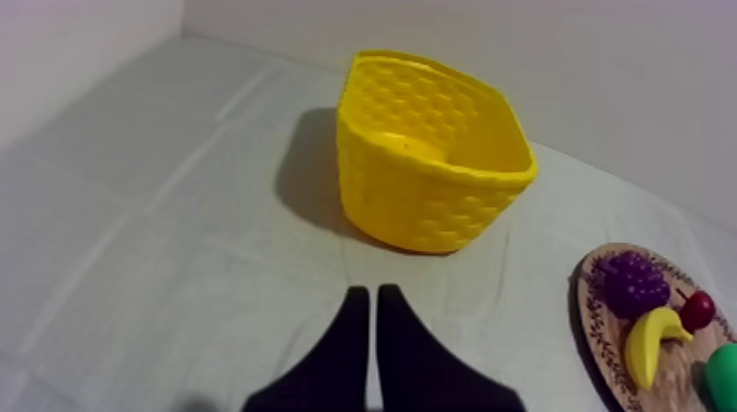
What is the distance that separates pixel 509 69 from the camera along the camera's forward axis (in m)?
0.623

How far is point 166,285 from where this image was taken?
304 mm

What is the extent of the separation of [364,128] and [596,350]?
374 mm

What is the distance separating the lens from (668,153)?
64.5cm

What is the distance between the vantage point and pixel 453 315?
0.364 meters

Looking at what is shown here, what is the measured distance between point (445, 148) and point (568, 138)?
279 millimetres

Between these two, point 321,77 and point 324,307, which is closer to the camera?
point 324,307

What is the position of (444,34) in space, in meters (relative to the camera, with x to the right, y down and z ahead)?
(0.118, -0.270, 0.609)

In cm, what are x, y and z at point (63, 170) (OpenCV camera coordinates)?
(-32.0, -4.1, 35.9)

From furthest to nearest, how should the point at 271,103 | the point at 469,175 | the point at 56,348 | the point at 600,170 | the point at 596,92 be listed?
the point at 600,170 → the point at 596,92 → the point at 271,103 → the point at 469,175 → the point at 56,348

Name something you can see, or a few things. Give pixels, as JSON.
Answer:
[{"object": "basket", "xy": [431, 149]}]

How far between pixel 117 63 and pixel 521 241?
0.606 m

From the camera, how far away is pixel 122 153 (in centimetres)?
40.4

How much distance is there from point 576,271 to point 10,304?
1.878 feet

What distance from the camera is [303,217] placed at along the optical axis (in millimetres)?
406

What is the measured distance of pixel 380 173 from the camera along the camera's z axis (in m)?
0.340

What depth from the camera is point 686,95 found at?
0.576m

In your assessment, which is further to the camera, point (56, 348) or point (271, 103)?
point (271, 103)
